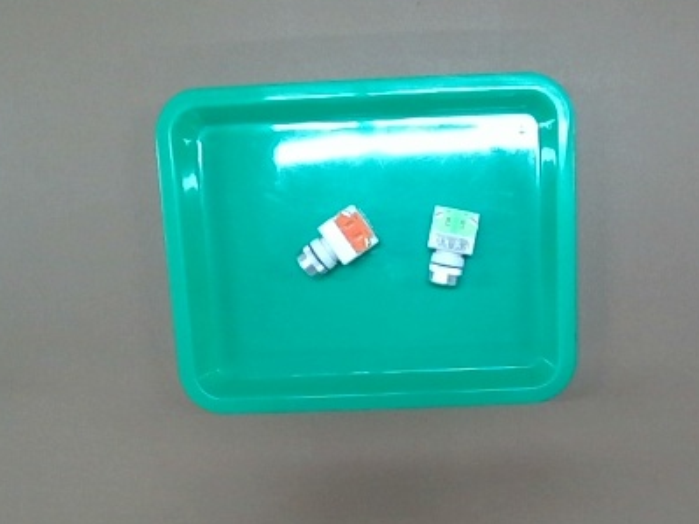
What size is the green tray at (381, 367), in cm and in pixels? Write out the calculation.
Real size ≈ 33.1 cm
Edges: (167, 252), (577, 236)
Size in the image = √((577 − 167)² + (252 − 236)²) = 410 px
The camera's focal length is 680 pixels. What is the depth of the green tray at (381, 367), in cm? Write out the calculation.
Distance = focal length × real size ÷ size in the image = 680 × 33.1 ÷ 410 = 54.9 cm
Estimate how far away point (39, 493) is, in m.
0.61
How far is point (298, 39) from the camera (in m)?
0.55
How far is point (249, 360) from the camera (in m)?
0.59
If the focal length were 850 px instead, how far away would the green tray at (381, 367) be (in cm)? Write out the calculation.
Distance = focal length × real size ÷ size in the image = 850 × 33.1 ÷ 410 = 68.6 cm
